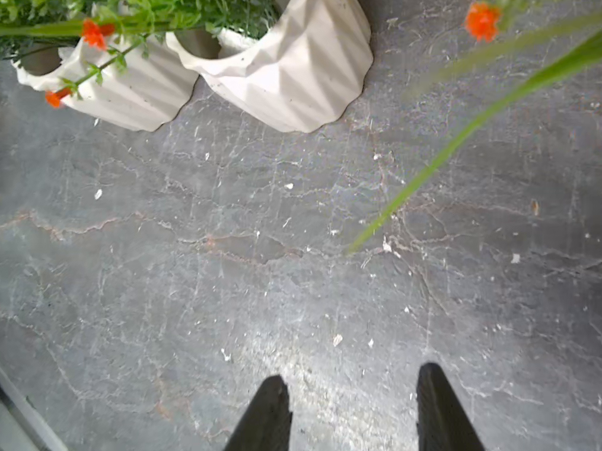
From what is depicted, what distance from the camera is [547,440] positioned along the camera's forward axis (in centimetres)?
17.3

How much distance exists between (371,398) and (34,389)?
26.8 centimetres

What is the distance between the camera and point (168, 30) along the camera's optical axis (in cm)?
13.9

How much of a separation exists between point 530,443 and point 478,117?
144mm

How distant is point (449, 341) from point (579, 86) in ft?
0.437

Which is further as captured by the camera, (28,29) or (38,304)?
(38,304)

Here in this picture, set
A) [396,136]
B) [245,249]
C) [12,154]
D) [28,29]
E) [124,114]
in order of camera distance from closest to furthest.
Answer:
[28,29] < [396,136] < [245,249] < [124,114] < [12,154]

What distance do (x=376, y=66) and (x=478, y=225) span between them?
10.7 cm

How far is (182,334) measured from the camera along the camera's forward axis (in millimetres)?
277

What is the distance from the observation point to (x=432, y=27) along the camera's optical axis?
0.214 meters

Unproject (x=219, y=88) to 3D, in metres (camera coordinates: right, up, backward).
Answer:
(-0.041, 0.066, -0.205)

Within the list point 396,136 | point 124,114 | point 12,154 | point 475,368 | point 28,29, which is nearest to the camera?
point 28,29

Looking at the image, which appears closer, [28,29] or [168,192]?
[28,29]

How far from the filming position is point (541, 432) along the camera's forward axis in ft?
0.574

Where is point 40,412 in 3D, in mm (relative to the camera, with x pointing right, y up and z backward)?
(-188, -126, -332)

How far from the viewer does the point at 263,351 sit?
0.809ft

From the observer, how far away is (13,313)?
0.364 m

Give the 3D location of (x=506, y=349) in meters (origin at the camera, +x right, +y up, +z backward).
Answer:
(0.097, -0.054, -0.184)

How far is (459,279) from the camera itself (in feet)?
0.645

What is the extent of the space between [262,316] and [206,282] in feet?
0.156

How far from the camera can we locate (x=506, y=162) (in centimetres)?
19.0

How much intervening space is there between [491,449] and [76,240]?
1.034 ft

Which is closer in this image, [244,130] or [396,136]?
[396,136]
